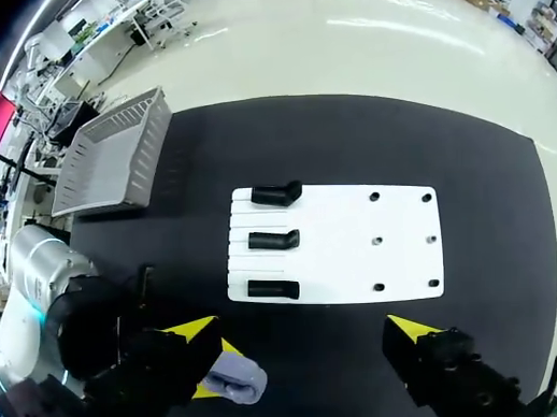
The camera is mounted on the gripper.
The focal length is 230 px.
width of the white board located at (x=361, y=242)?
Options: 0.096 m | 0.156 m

0.156 m

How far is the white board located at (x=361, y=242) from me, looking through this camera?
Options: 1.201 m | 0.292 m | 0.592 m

0.292 m

